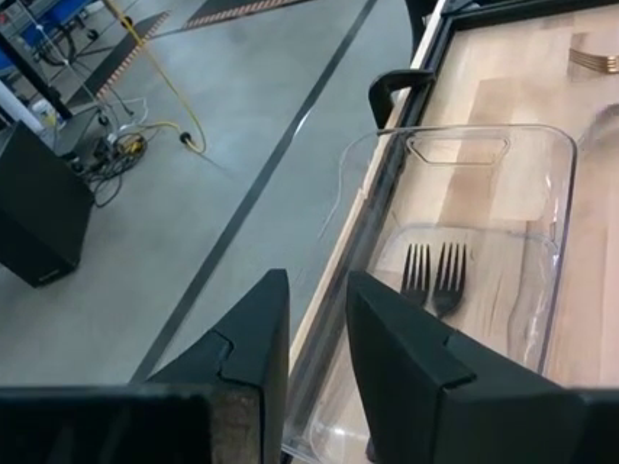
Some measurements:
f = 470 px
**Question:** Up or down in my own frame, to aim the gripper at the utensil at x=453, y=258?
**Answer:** Down.

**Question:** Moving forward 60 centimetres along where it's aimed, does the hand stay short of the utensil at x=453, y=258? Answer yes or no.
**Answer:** No.

